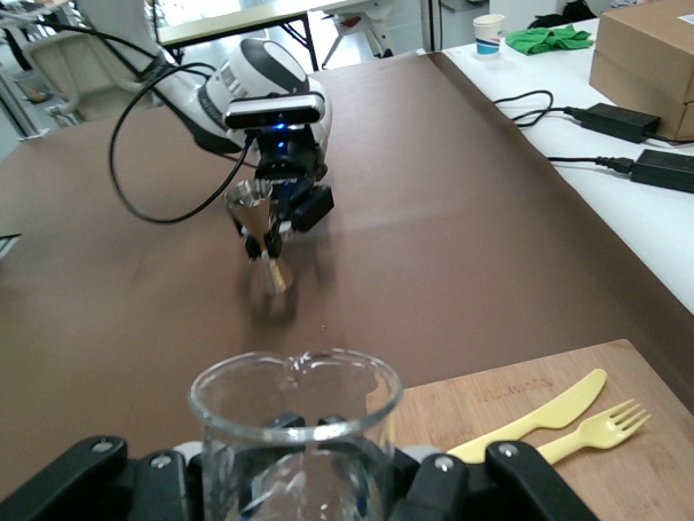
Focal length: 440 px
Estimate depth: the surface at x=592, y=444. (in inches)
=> Approximately 13.2 in.
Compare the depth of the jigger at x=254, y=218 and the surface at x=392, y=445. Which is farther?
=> The more distant is the jigger at x=254, y=218.
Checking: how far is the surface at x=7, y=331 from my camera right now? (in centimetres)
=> Somewhere near 59.7 cm.
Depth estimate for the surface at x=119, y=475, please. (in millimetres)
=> About 103 mm from the camera.
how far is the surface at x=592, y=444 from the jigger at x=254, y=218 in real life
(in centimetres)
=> The distance is about 35.7 cm.
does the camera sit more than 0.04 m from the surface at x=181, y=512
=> Yes
